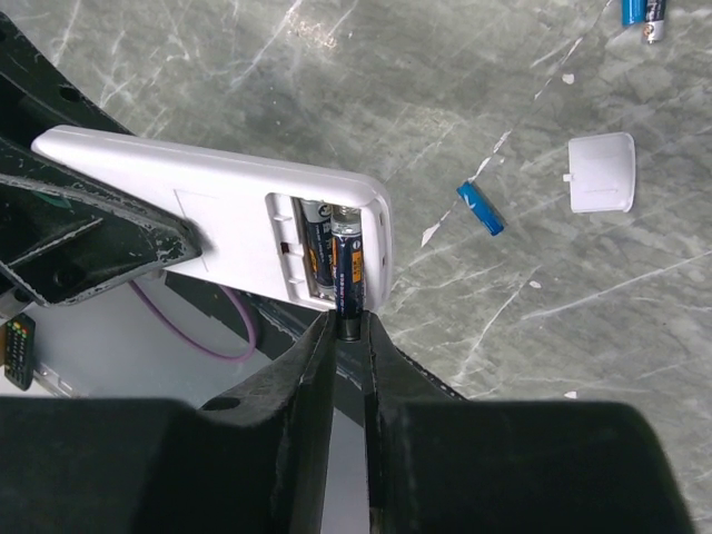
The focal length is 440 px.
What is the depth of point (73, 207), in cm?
15.4
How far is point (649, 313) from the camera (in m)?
0.302
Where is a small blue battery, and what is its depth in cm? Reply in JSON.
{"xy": [471, 195], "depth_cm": 30.4}
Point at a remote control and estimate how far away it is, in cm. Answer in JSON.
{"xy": [20, 328], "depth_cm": 65.8}
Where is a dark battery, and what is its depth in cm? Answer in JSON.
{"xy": [347, 217], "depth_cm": 12.8}
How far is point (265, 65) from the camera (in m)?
0.328
